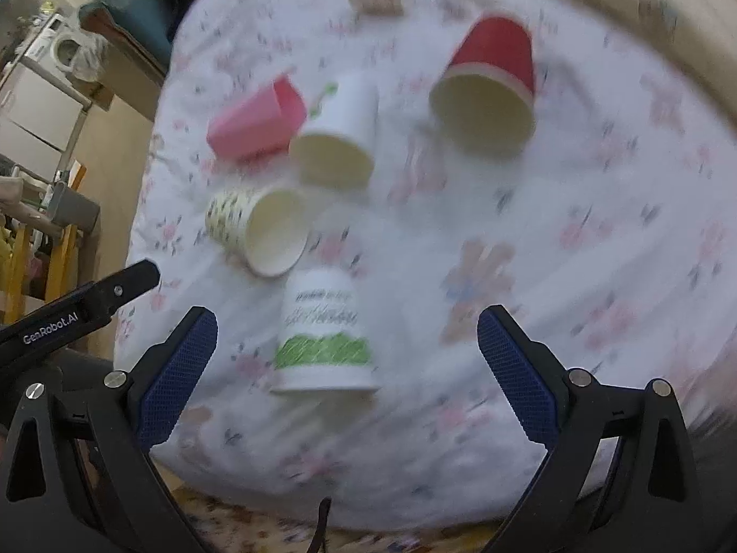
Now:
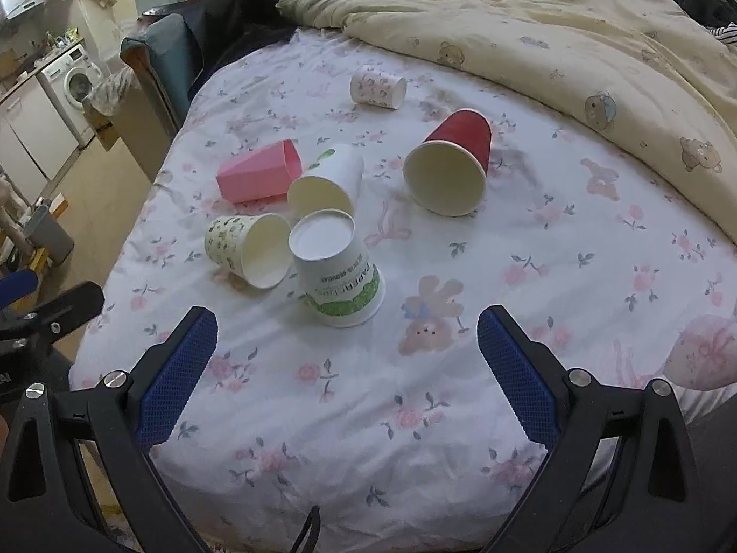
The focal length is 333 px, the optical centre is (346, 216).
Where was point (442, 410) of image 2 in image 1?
[489, 409]
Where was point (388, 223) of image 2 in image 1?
[417, 169]
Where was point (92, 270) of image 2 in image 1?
[122, 229]
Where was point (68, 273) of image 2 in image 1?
[100, 238]
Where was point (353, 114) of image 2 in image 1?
[357, 25]
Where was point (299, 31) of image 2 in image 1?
out of view
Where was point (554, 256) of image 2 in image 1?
[616, 209]
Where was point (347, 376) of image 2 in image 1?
[386, 371]
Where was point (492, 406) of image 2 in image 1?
hidden
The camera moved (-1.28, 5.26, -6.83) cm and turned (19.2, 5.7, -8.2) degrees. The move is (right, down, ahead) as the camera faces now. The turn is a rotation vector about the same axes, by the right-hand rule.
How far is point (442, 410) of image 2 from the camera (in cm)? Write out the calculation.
In image 1: (489, 409)
Lens distortion: too large to triangulate
Depth by eye ≈ 19.8 cm
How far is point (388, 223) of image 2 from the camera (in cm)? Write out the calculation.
In image 1: (417, 169)
Lens distortion: small
Corrected for the turn = (417, 169) rotated by (-19.2, -5.7, 8.2) degrees = (381, 290)
Parallax in y = 290 − 223 = 67 px
Pixels from centre = 290 − 216 = 74 px
Depth = (focal length × move down − pixels from centre × move ahead) / parallax = (333 × 5.26 − 74 × (-6.83)) / 67 = (1751.58 − (-505.42)) / 67 = 2257 / 67 = 33.7 cm
